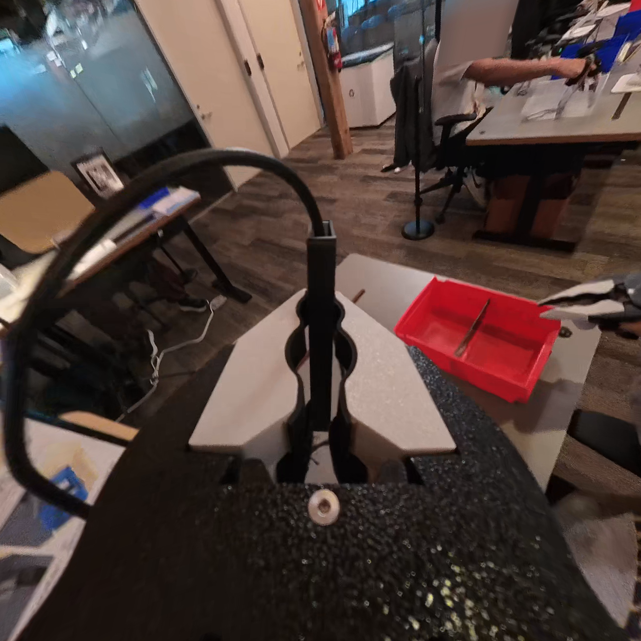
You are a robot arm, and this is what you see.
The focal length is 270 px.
**How far into the scene is pixel (230,394), counting from the camera? (Unit: centimeters)**
The camera is 8 cm from pixel (230,394).

**How far is pixel (230,394) to pixel (104,459)? (Unit: centimeters)**
About 55 cm.

**How far from the camera would you say pixel (104,459) is? (Unit: centimeters)**
Pixel (104,459) sits about 45 cm away.

**How far does the camera sit from pixel (469,416)? (Unit: centimeters)**
7 cm.

**farther from camera: pixel (159,8) or pixel (294,108)?**
I'd go with pixel (294,108).

**How far do you reckon pixel (294,108) is from pixel (159,8)? (Unit: centimeters)**
My estimate is 195 cm.

**Camera-to-pixel (391,172) range? (Unit: centimeters)**
297 cm from the camera.

